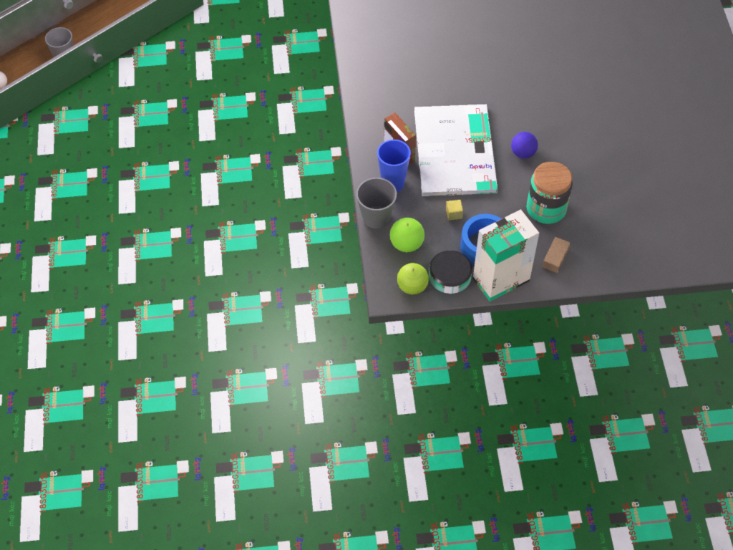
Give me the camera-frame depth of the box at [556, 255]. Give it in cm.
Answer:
246 centimeters
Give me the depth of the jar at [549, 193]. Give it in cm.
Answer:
244 centimeters
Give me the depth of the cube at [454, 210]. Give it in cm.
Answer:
251 centimeters
